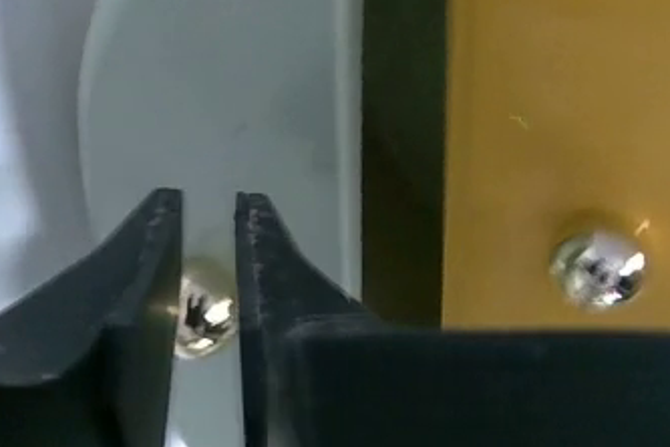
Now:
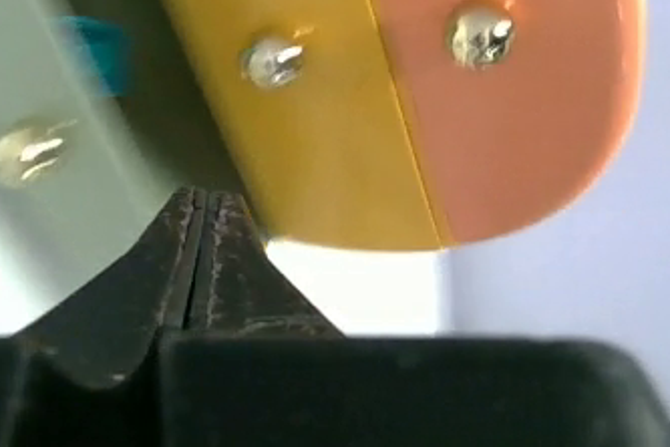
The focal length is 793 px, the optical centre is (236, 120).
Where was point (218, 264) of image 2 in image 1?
on the gripper
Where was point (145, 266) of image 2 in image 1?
on the gripper
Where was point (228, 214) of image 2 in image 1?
on the gripper
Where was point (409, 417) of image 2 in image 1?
on the gripper
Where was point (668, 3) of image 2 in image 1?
out of view
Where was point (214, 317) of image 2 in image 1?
on the gripper
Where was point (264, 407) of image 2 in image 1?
on the gripper
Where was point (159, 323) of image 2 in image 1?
on the gripper
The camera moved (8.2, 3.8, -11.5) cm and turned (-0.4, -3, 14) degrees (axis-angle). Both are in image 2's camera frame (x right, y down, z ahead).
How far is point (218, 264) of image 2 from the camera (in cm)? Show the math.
Match in image 1: it moves with the camera, so can't triangulate
Depth by eye: about 10.4 cm
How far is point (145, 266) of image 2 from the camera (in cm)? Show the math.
Match in image 1: it moves with the camera, so can't triangulate
Depth by eye: about 10.3 cm
